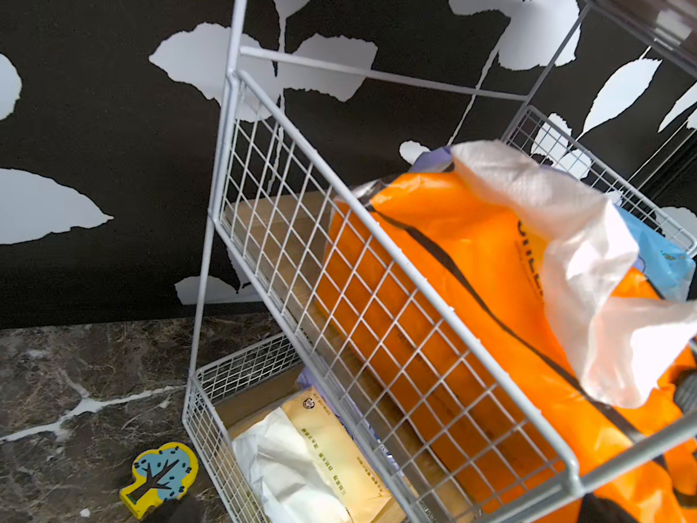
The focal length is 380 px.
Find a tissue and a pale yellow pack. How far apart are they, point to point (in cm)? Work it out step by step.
Tissue: at (582, 279), depth ≈ 12.2 cm
Pale yellow pack: at (350, 459), depth ≈ 33.8 cm
Gap in the image plane ≈ 17.2 cm
Depth gap = 33.8 − 12.2 = 21.6 cm
Total distance = √(gap in the image plane² + depth gap²) = √(17.2² + 21.6²) = 27.6 cm
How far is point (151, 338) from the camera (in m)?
0.394
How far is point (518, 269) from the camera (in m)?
0.139
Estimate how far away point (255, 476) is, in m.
0.268
